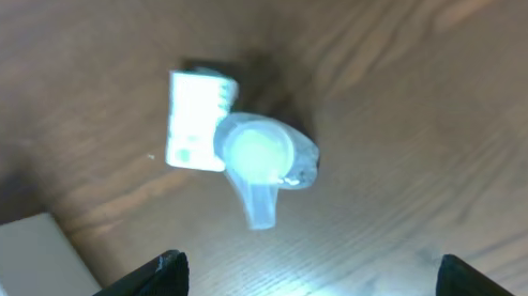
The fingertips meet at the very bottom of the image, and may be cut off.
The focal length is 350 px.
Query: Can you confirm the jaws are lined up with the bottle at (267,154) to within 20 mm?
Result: No
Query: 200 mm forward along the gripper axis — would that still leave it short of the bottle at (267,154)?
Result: No
